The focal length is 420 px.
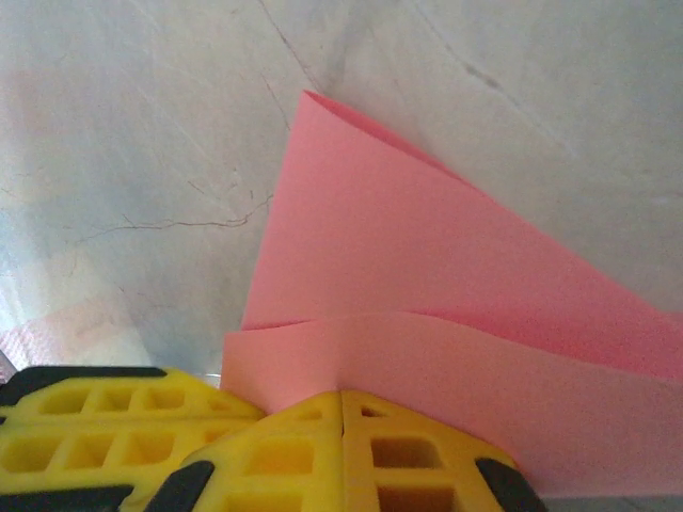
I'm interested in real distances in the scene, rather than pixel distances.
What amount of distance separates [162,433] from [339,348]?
5.1cm

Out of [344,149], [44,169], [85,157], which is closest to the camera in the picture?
[344,149]

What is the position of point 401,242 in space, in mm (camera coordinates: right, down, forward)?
(10, -2, 67)

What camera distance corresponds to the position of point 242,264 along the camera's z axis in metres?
0.101

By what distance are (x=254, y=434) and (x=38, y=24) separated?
5.44 inches

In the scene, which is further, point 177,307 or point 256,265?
point 177,307

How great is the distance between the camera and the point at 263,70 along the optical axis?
0.075 m

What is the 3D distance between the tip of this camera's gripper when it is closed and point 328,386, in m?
0.008

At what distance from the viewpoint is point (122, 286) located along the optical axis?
6.29 inches

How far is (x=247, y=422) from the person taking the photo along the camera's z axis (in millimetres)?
106

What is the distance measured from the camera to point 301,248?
0.272 feet

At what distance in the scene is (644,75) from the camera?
42 millimetres

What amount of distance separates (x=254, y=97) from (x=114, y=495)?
8.3cm

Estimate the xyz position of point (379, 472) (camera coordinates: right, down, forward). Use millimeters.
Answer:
(6, 31, 60)

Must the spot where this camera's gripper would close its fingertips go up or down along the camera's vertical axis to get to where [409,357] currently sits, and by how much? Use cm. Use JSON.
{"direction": "up", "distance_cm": 1.7}

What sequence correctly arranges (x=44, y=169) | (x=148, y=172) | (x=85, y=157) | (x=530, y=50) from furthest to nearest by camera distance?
(x=44, y=169) → (x=85, y=157) → (x=148, y=172) → (x=530, y=50)

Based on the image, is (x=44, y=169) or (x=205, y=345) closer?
(x=205, y=345)

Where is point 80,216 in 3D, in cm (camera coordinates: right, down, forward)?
(-10.0, -1.6, 16.2)

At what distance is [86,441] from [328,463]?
0.066m

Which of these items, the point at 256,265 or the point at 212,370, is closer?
the point at 256,265

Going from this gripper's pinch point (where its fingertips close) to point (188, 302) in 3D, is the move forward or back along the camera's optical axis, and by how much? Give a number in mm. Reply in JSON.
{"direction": "forward", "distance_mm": 35}

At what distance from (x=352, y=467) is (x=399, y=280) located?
30 mm

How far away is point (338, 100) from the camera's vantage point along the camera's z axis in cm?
6.7

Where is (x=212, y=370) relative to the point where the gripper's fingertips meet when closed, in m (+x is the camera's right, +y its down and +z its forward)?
(-0.041, 0.001, 0.041)

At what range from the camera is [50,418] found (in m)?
0.100

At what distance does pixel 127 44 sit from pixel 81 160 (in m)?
0.060

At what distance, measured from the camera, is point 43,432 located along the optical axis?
0.095m
